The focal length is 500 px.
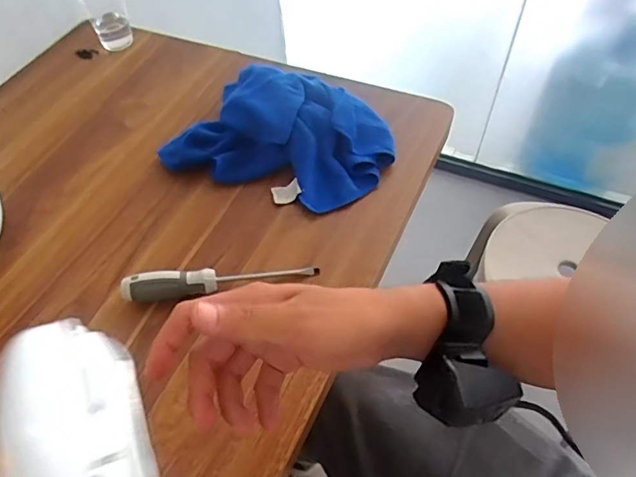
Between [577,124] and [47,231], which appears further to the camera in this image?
[577,124]

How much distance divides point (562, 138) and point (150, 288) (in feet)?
4.111

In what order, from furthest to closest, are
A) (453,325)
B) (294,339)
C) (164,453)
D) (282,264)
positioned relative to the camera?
(282,264) > (164,453) > (453,325) > (294,339)

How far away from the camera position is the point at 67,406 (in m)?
0.176

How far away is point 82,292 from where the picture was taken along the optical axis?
0.482 metres

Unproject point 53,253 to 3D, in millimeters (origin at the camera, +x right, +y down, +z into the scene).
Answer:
(-282, 16, 517)

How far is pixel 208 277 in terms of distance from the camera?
47.1cm

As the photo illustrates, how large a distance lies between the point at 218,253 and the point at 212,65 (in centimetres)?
32.3

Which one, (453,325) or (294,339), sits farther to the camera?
(453,325)

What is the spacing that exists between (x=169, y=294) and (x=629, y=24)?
1159 millimetres

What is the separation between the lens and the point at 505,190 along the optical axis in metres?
1.544

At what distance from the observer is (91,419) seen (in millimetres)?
175

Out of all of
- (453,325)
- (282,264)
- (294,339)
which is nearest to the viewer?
(294,339)

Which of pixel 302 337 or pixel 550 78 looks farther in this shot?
pixel 550 78

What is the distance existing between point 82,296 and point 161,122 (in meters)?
0.259

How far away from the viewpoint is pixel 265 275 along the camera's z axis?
0.481 metres

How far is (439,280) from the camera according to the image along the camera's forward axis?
0.329 m

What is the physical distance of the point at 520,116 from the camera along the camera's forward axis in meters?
1.370

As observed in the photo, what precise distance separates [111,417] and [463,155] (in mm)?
1544

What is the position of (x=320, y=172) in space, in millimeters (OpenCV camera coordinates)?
(2, -73, 552)

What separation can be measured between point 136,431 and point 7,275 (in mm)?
408

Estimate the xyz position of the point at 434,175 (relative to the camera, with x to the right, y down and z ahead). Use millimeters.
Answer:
(350, -189, 1555)

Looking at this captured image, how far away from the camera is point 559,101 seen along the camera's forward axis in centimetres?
129.4
